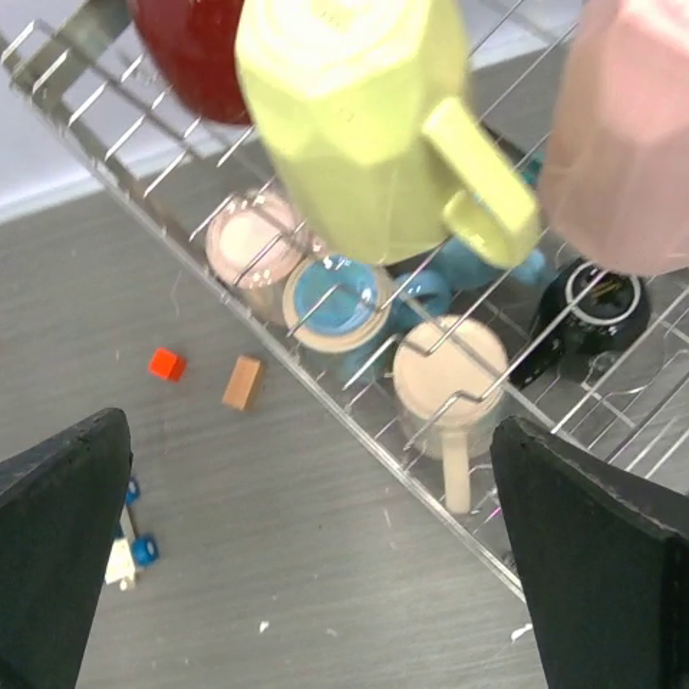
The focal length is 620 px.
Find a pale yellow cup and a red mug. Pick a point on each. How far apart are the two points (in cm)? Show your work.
Pale yellow cup: pixel (394, 168), depth: about 20.9 cm
Red mug: pixel (187, 29), depth: about 26.9 cm
Difference in the image plane: about 11.4 cm
Depth difference = 26.9 - 20.9 = 6.0 cm
Total distance = sqrt(difference in the image plane^2 + depth difference^2) = sqrt(11.4^2 + 6.0^2) = 12.9 cm
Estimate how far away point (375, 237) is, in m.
0.251
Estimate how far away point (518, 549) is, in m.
0.129
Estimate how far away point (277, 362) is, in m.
0.640
